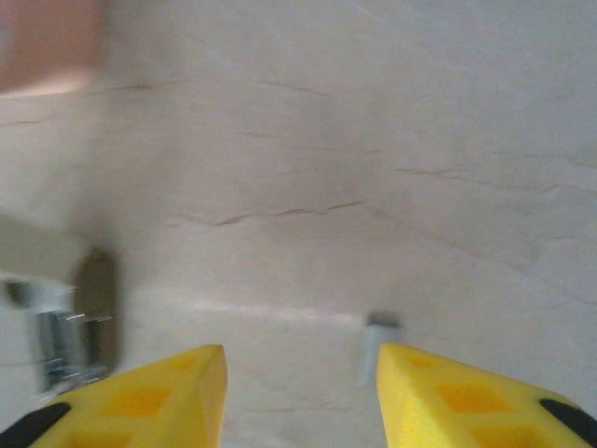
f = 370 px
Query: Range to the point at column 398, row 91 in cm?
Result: 11.4
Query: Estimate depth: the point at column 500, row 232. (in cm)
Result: 12.2
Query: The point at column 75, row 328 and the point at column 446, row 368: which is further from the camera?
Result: point at column 75, row 328
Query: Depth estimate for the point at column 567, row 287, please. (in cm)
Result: 12.4
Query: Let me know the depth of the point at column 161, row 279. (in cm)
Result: 14.2
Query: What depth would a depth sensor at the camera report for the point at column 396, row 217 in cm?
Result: 12.5
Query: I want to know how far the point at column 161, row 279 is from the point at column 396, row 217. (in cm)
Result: 9.1
